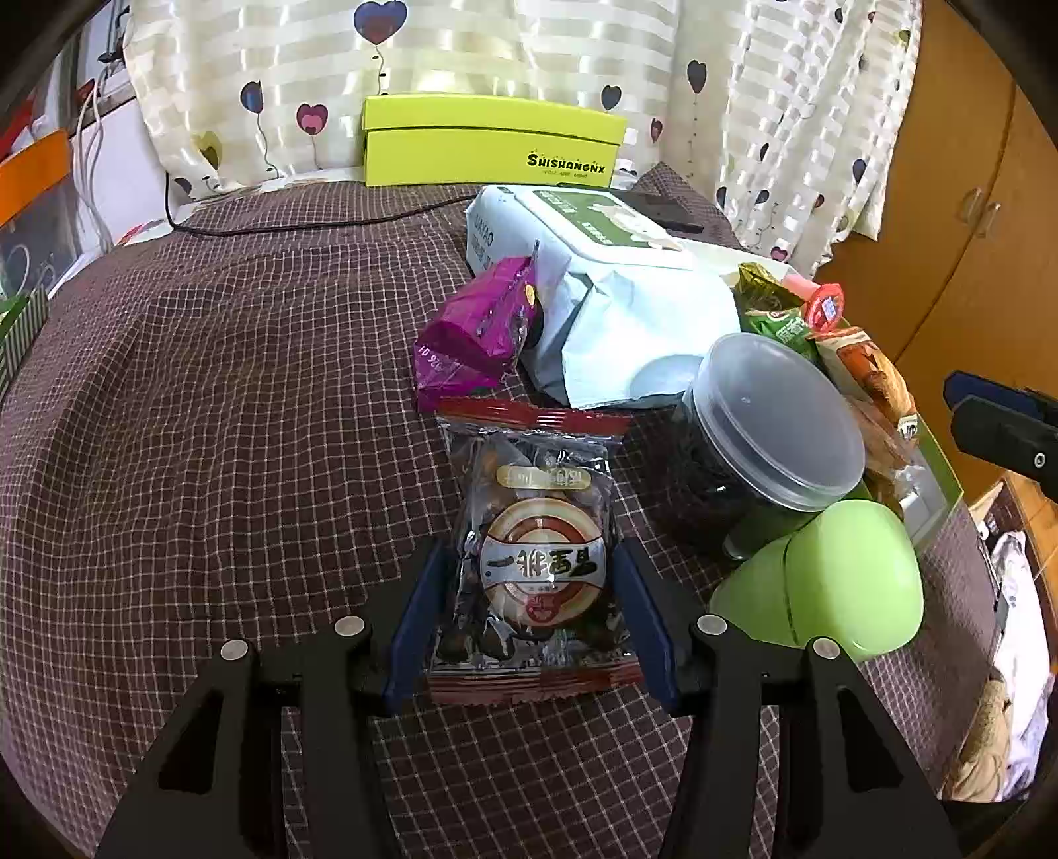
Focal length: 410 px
[INFO] the round label seen at (541, 550)/the yellow-green box seen at (420, 138) closer to camera: The round label.
[INFO] the round label seen at (541, 550) width: 0.035 m.
